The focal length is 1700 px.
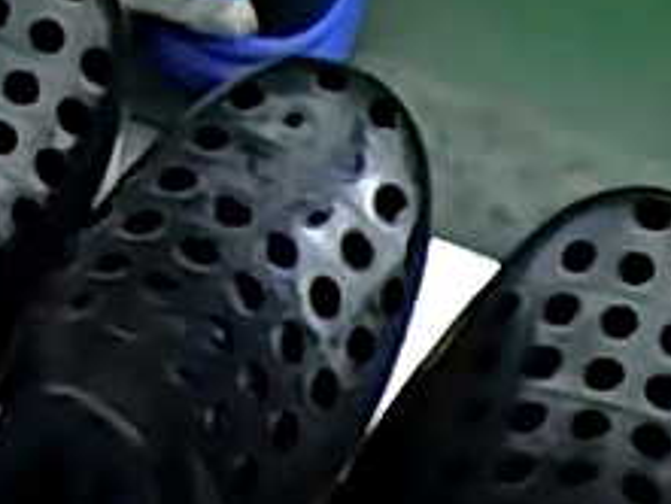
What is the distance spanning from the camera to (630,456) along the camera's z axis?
1.481 ft

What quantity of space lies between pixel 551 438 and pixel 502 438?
13 millimetres

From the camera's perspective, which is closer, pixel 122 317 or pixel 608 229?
pixel 122 317

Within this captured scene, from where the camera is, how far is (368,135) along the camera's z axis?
44.3cm

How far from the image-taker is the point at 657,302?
0.48 meters

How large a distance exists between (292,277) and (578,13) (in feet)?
1.00

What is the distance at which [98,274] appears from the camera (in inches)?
15.58

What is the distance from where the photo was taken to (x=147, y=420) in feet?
1.19

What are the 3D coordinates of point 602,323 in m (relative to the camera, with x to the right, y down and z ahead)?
(0.074, 0.020, 0.476)

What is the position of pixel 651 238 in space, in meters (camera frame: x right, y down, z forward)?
(0.089, -0.004, 0.486)

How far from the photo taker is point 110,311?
0.39m

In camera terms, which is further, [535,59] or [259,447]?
[535,59]

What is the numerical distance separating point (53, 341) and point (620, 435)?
163mm

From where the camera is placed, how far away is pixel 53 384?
36.1 cm

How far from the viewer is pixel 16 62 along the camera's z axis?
0.45 meters

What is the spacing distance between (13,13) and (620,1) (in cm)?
31.2

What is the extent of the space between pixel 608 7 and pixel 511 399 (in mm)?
264

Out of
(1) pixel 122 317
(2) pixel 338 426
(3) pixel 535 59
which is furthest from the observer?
(3) pixel 535 59

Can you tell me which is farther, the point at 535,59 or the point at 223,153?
the point at 535,59

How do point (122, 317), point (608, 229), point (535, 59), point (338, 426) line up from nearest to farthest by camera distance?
1. point (122, 317)
2. point (338, 426)
3. point (608, 229)
4. point (535, 59)

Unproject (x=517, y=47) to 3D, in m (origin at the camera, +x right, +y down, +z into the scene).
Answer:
(0.072, -0.080, 0.685)

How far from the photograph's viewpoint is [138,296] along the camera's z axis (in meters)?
0.39

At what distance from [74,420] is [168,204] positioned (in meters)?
0.07
